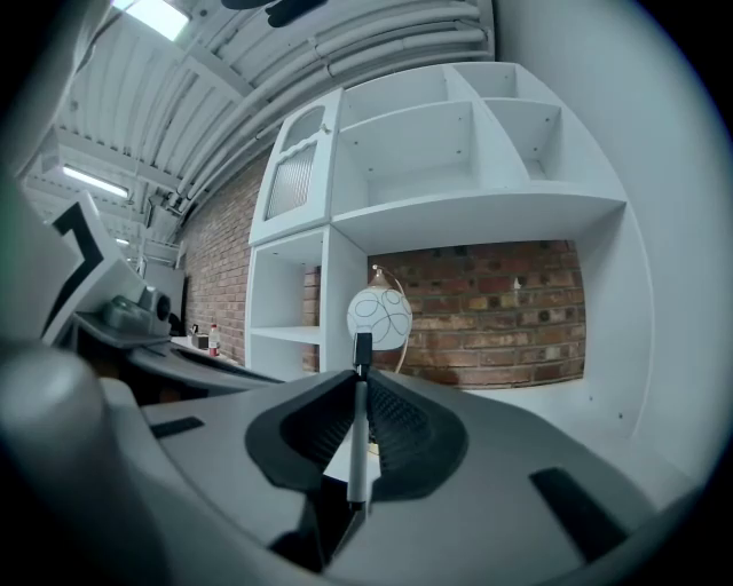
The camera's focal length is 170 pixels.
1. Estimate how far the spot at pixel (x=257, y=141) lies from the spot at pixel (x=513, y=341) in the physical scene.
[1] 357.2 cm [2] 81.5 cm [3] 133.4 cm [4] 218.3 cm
4
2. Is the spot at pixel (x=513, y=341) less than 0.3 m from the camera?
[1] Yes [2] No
2
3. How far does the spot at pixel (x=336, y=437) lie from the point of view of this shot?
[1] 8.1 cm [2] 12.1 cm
1
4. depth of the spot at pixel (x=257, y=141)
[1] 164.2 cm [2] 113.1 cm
2
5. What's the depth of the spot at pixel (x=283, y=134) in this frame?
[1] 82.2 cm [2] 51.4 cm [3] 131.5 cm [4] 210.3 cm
2
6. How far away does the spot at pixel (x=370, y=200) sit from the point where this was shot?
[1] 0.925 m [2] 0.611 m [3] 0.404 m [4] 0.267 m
2
